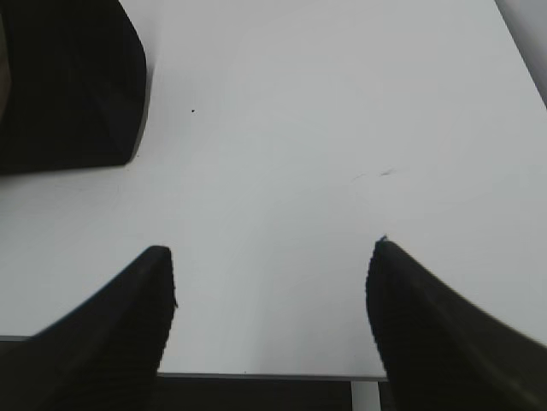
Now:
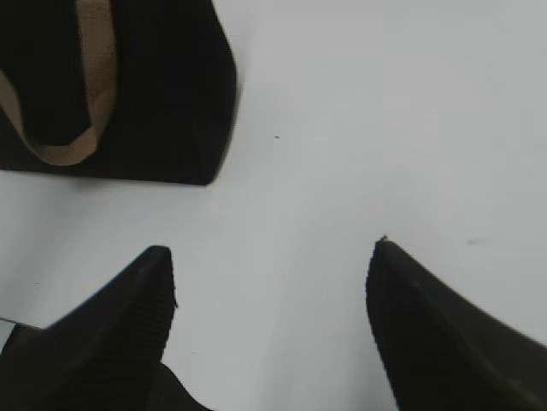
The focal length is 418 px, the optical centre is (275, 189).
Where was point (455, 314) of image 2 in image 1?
on the gripper
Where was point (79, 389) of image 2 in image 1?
on the gripper
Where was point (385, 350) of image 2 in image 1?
on the gripper
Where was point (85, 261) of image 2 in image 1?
out of view
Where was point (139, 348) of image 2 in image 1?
on the gripper
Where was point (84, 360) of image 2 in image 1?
on the gripper
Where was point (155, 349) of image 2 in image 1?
on the gripper
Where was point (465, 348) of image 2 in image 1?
on the gripper
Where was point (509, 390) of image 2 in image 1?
on the gripper
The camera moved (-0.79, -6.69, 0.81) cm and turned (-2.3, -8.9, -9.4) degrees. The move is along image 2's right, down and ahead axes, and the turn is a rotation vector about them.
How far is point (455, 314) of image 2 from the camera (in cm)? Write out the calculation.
In image 1: it moves with the camera, so can't triangulate
Depth ≈ 8.2 cm
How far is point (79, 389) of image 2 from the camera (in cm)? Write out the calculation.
In image 1: it moves with the camera, so can't triangulate
Depth ≈ 6.4 cm
